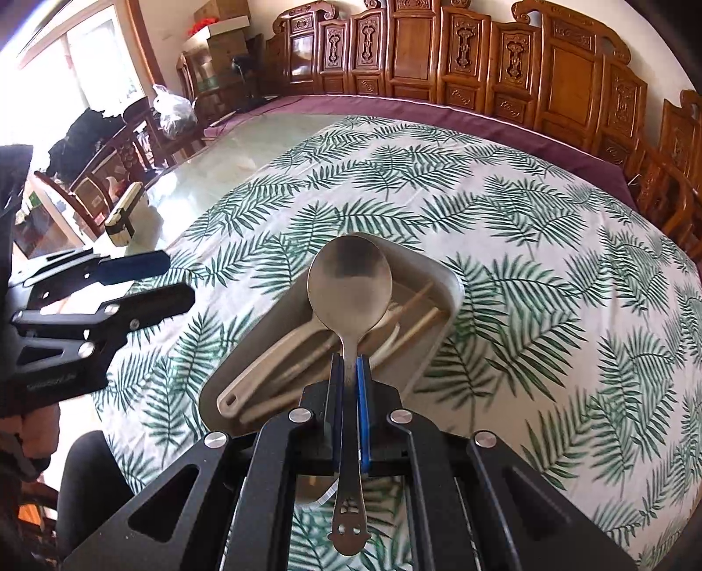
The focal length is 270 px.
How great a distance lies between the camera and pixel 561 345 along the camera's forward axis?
198 millimetres

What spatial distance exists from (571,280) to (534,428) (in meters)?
0.179

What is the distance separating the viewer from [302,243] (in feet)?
1.046

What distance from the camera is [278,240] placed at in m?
0.330

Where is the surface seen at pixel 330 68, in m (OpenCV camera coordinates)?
(-0.104, -1.228, 1.068)

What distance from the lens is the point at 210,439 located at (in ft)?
0.209

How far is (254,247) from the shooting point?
329 mm

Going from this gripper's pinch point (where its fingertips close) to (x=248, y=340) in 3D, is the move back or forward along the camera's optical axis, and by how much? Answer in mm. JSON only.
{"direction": "forward", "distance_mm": 67}

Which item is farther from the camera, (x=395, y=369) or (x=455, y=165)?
(x=455, y=165)

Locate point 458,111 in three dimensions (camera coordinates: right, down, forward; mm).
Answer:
(432, -735, 824)

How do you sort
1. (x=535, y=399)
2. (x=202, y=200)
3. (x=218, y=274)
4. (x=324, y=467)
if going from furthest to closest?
(x=202, y=200), (x=218, y=274), (x=535, y=399), (x=324, y=467)

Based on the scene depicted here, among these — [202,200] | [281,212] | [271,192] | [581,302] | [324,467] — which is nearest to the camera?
[324,467]

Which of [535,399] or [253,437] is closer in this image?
[253,437]

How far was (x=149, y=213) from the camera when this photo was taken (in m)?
0.471

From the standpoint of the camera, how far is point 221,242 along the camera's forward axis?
348 millimetres

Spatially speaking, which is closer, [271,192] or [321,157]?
[271,192]

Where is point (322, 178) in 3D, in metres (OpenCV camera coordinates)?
(-0.043, -0.189, 0.401)

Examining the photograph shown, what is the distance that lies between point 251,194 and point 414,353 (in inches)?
14.28

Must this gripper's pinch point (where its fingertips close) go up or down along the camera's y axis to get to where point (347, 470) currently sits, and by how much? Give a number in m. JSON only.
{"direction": "down", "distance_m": 0.023}

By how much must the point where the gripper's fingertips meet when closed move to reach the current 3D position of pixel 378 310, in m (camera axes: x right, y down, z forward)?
(0.013, -0.030, 0.002)

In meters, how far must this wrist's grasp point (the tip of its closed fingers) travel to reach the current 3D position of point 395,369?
0.096

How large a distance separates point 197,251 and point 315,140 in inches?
13.55

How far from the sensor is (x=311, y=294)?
0.132 meters

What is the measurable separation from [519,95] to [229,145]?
3.490 feet

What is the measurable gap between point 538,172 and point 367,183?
1.050ft

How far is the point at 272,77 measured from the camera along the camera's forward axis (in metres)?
1.292

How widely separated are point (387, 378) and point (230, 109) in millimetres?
1766
